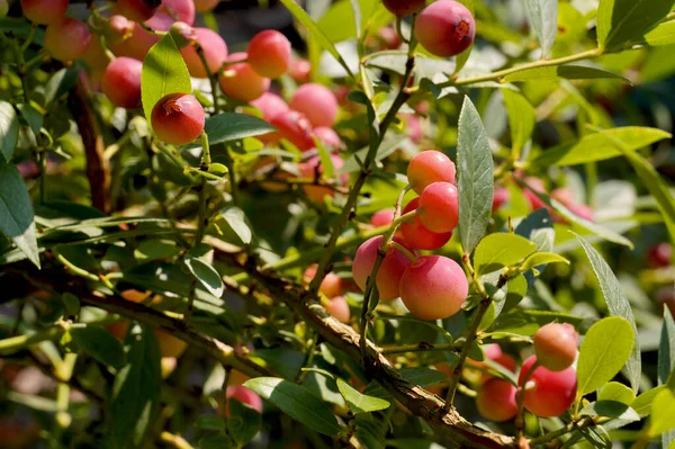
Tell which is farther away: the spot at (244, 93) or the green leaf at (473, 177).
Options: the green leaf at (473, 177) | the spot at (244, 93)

the spot at (244, 93)

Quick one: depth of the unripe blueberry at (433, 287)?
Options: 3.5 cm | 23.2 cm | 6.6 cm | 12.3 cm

23.2 cm

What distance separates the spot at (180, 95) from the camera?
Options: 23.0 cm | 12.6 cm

23.0 cm

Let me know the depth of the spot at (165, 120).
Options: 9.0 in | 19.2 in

9.0 in

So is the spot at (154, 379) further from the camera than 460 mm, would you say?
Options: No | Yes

No

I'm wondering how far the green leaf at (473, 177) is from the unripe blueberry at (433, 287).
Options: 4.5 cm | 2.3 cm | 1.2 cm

2.3 cm

